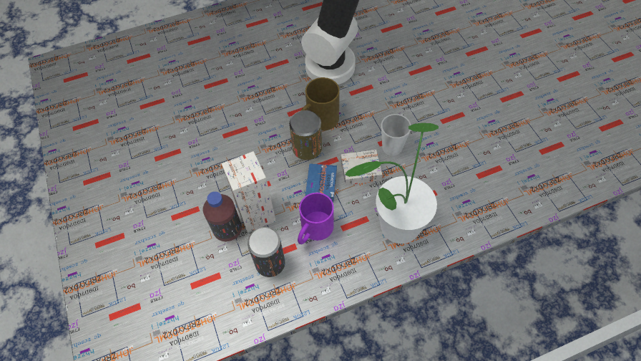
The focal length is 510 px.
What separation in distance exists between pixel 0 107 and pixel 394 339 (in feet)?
6.321

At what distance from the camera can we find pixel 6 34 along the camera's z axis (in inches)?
96.52

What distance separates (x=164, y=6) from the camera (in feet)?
8.289

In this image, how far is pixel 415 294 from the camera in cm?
175.8

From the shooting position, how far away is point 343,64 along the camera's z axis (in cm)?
136.0

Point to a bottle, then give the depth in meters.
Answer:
(222, 216), 1.057 meters

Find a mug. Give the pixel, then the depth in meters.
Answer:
[315,212], 1.175 meters

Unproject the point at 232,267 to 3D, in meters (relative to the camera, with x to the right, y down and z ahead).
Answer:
(-0.194, 0.191, 1.116)

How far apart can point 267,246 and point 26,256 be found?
1.306 metres

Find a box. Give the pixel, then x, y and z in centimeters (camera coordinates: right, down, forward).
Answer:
(250,190), at (-14.0, 2.1, 101.5)

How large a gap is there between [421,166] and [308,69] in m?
0.402

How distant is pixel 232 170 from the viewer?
1.010m

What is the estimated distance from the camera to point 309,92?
126.1 centimetres

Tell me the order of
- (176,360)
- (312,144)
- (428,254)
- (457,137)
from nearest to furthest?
(176,360), (428,254), (312,144), (457,137)

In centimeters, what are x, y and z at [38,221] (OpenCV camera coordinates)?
(-107.1, 15.7, 193.7)

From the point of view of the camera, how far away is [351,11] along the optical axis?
3.855ft

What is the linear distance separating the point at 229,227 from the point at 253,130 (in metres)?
0.310

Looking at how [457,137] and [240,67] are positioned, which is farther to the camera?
[240,67]

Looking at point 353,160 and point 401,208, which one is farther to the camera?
point 353,160

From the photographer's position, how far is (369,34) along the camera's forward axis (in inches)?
57.66
